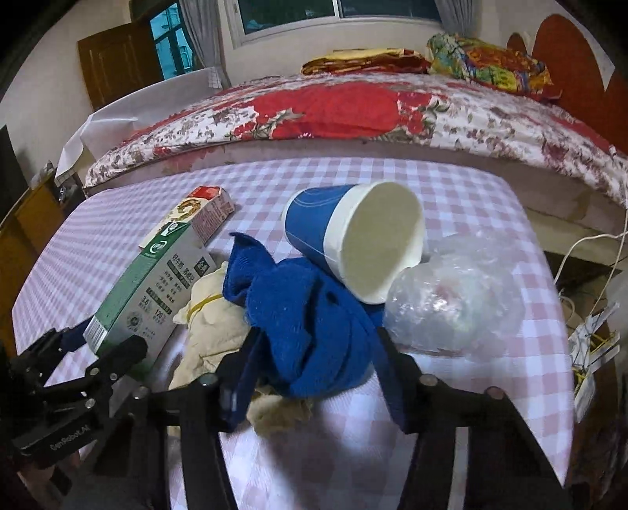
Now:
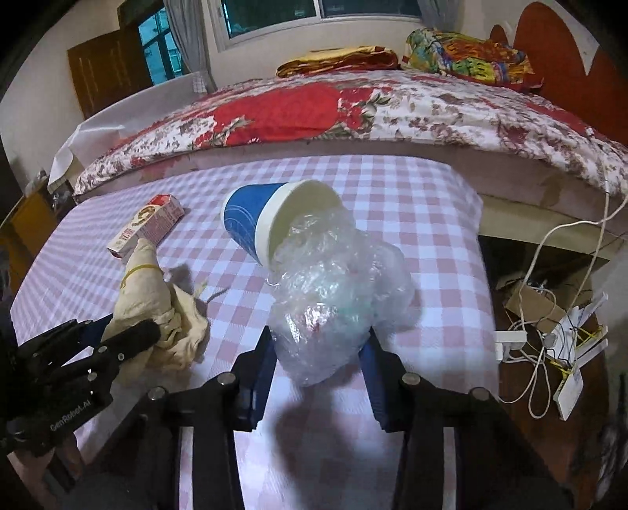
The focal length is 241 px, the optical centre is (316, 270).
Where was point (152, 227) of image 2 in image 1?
[199, 223]
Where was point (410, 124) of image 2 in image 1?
[468, 135]
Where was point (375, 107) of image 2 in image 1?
[435, 114]
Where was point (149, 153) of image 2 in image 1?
[176, 142]
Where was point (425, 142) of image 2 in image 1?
[481, 154]
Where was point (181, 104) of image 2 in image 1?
[197, 98]
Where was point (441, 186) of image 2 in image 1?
[505, 201]
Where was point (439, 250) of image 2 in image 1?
[518, 265]
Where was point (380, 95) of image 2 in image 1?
[438, 102]
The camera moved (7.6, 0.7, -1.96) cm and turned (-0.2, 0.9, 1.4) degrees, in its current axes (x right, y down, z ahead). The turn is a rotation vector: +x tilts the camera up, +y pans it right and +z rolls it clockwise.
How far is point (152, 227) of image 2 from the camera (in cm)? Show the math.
Same point in image 1: (199, 223)
Lens distortion: too large to triangulate
Depth: about 24.4 cm
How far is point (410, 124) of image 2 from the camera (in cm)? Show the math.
Same point in image 1: (468, 135)
Lens distortion: too large to triangulate
Depth: about 27.7 cm
